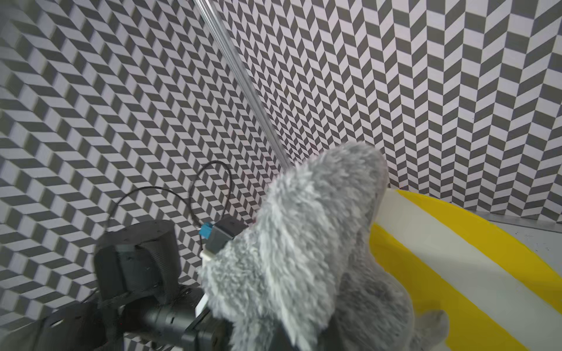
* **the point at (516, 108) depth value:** 31.2 cm
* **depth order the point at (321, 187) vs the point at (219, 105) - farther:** the point at (219, 105)
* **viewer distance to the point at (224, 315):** 7.2 cm
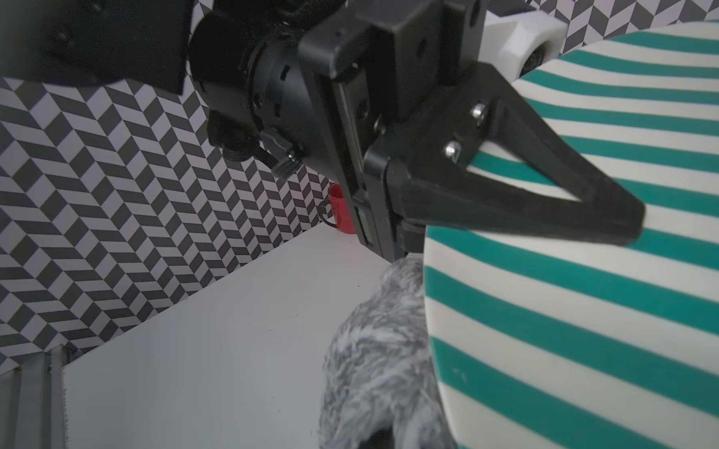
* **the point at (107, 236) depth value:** 44.3 cm
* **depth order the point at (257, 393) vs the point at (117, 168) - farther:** the point at (117, 168)
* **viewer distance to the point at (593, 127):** 10.3 cm
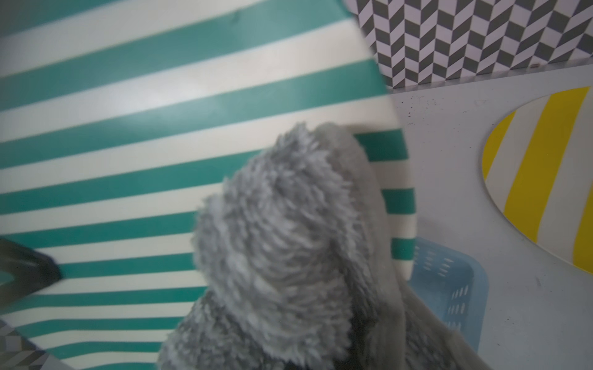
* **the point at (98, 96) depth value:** 7.8 cm
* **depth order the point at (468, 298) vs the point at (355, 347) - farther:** the point at (468, 298)
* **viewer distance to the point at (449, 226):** 27.3 cm
